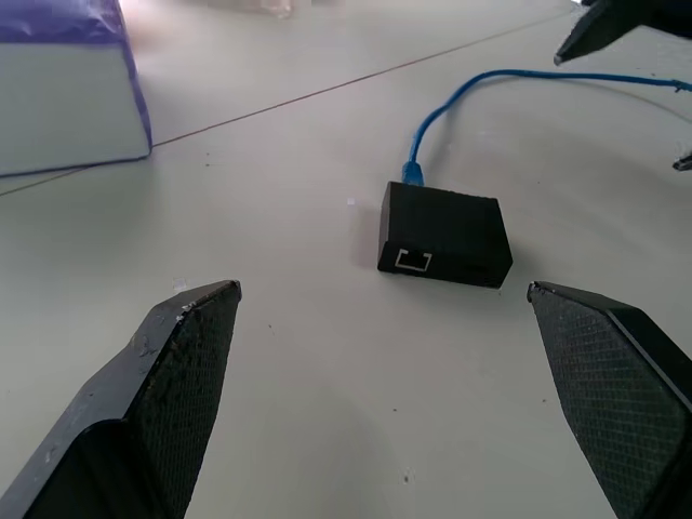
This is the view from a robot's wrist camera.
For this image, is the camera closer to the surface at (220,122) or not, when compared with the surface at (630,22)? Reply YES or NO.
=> NO
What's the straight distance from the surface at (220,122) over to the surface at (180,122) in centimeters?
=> 2.2 cm
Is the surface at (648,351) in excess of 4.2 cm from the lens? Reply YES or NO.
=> YES
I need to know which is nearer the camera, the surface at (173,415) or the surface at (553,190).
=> the surface at (173,415)
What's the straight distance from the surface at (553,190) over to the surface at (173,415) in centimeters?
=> 23.8 cm
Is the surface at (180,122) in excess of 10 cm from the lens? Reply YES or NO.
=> YES
